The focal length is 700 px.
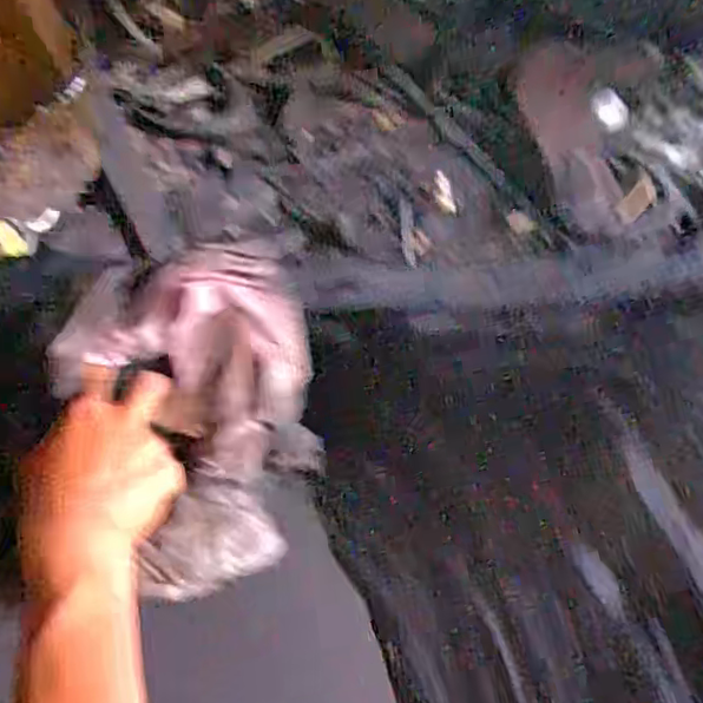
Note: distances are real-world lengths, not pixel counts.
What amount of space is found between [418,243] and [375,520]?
0.910ft

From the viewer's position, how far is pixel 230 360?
51.0 centimetres

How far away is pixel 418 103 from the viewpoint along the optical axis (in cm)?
71.8

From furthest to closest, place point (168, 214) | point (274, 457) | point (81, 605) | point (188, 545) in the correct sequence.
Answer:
point (168, 214)
point (274, 457)
point (188, 545)
point (81, 605)

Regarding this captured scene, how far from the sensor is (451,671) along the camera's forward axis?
0.488 m

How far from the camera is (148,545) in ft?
1.402

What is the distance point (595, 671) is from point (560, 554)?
0.080 meters

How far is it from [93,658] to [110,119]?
56.4 cm

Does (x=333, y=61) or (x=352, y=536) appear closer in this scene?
(x=352, y=536)

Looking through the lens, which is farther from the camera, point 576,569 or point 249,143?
point 249,143

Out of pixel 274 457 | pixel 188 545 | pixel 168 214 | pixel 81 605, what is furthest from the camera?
pixel 168 214

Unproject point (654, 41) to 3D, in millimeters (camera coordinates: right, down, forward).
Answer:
(305, -312, 708)

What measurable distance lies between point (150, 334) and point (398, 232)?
0.860 feet

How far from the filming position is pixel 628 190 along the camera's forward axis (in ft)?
2.245

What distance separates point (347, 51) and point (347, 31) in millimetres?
19

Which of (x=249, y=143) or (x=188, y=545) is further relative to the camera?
(x=249, y=143)

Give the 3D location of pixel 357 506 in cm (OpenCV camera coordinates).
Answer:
(0.5, 11.0, 49.8)

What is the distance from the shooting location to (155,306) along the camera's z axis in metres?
0.503

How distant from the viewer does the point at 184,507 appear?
17.57 inches

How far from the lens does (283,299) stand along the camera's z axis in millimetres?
536

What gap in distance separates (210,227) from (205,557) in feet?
1.210

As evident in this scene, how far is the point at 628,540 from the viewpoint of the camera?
513mm

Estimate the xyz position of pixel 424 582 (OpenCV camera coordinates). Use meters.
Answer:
(0.052, 0.164, 0.501)
